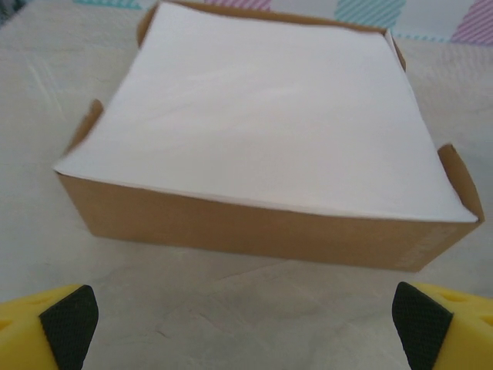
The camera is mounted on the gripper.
lateral offset of the brown cardboard tray at (254, 231) from the gripper fingers?
Right: 0.6 cm

Robot, how far forward along the approach axis is the brown cardboard tray at (254, 231) from your fingertips?
6.6 cm

